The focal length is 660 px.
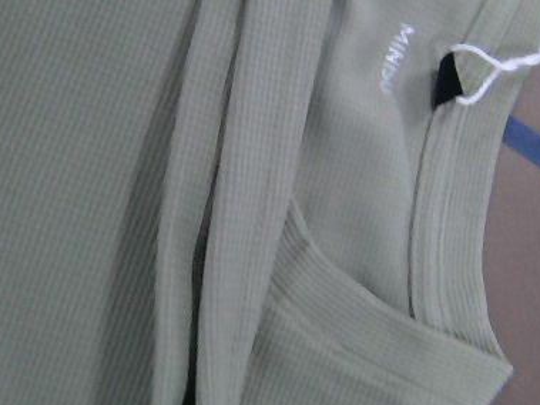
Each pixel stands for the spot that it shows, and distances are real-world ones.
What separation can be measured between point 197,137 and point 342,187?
46mm

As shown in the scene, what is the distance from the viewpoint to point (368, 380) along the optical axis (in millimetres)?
192

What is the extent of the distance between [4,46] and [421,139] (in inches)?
4.85

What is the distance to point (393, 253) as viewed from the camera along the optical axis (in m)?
0.201

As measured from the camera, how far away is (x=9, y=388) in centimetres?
16.7

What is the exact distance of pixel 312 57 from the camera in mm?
197

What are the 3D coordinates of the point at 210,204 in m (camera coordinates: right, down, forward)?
(-0.017, 0.001, 0.190)

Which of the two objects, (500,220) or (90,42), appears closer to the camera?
(90,42)

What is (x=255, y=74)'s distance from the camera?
0.193m

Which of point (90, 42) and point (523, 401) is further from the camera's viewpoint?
point (523, 401)

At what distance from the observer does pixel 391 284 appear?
199 millimetres

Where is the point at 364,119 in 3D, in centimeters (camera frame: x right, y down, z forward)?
(2.8, -2.5, 20.0)

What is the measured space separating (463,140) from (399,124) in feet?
0.072

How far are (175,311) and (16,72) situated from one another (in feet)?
0.258

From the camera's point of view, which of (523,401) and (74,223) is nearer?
(74,223)

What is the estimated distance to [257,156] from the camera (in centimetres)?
19.2

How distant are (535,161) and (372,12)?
0.073m

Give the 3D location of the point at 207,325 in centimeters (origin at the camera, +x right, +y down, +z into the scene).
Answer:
(-1.7, 3.4, 18.1)

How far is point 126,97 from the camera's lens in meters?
0.185

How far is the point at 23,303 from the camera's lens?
17.1cm

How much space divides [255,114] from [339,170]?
1.19 inches
